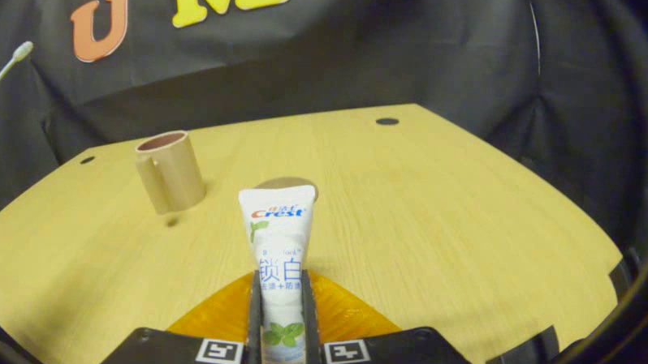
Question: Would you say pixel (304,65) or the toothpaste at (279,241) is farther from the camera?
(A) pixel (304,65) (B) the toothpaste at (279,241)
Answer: A

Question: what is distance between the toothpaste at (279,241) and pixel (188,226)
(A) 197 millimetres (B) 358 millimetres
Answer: A

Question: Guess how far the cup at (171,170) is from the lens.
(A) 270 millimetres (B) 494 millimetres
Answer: A

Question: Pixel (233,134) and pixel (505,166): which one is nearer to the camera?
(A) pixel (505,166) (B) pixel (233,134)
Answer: A

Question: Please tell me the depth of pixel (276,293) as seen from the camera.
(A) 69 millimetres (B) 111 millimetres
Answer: B

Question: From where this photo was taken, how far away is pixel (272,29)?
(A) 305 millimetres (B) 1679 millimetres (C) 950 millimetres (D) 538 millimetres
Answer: D

